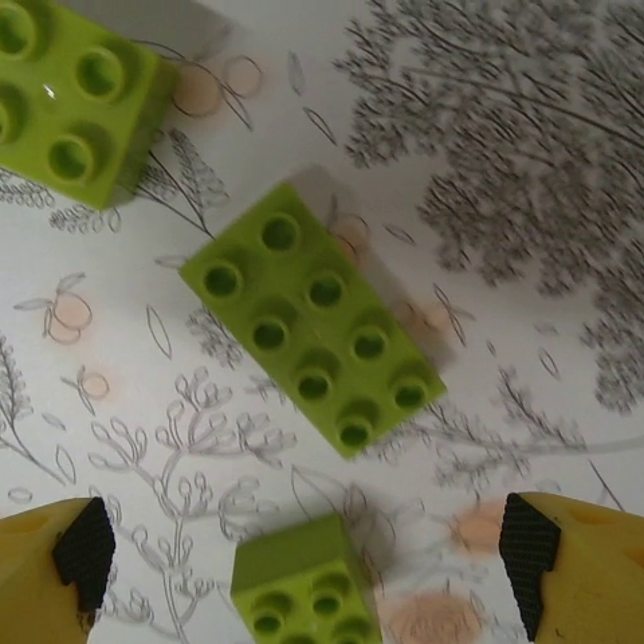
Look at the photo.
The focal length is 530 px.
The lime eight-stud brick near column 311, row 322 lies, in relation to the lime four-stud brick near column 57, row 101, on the right side of it in the image.
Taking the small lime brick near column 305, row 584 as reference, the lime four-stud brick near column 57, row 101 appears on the left side in the photo.
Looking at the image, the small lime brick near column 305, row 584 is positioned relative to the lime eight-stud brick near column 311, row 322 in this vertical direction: down.
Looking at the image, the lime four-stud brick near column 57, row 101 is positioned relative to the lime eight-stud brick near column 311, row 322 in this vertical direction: up.
